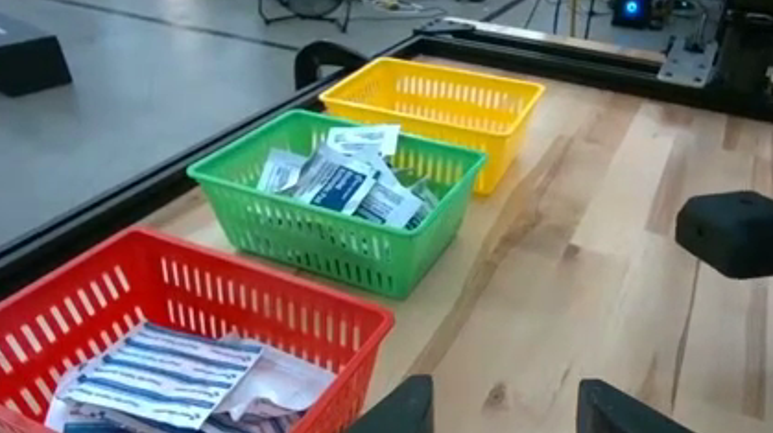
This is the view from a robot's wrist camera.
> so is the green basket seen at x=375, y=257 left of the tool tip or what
Yep.
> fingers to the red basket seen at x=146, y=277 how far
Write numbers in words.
Twenty-six centimetres.
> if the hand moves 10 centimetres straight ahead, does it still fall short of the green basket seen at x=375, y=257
Yep.
